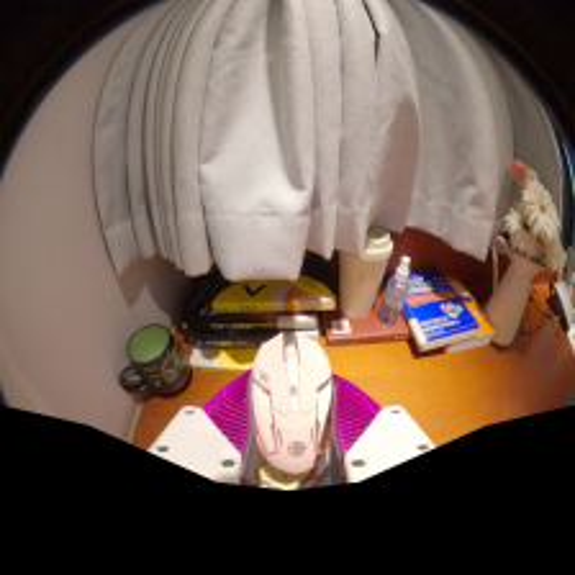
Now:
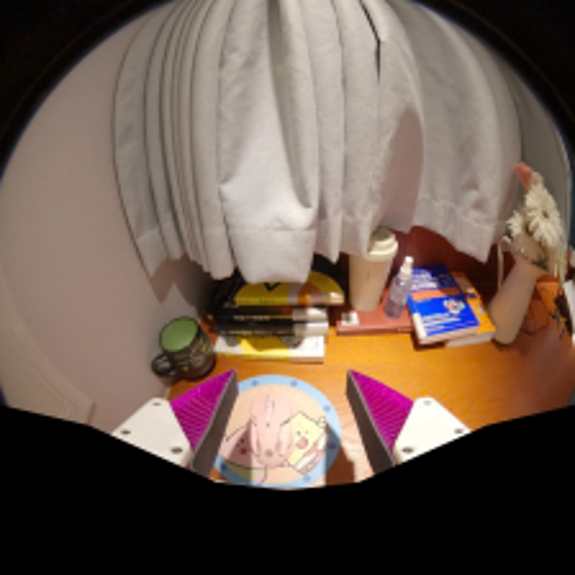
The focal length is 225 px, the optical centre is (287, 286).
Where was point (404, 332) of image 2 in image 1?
[400, 339]
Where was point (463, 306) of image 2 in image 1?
[461, 309]
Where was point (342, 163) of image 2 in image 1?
[339, 146]
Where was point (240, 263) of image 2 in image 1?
[218, 256]
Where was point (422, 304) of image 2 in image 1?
[418, 309]
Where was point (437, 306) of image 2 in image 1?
[434, 311]
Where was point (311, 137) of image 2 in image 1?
[307, 113]
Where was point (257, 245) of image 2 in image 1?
[240, 233]
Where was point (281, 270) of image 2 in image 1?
[267, 264]
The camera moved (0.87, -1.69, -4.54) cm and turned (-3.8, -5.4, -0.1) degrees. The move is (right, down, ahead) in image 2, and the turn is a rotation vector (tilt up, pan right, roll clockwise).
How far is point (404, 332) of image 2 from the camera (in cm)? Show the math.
Match in image 1: (400, 339)
Lens distortion: too large to triangulate
Depth ≈ 41.2 cm
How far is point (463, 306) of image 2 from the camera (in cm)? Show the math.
Match in image 1: (461, 309)
Lens distortion: too large to triangulate
Depth ≈ 36.0 cm
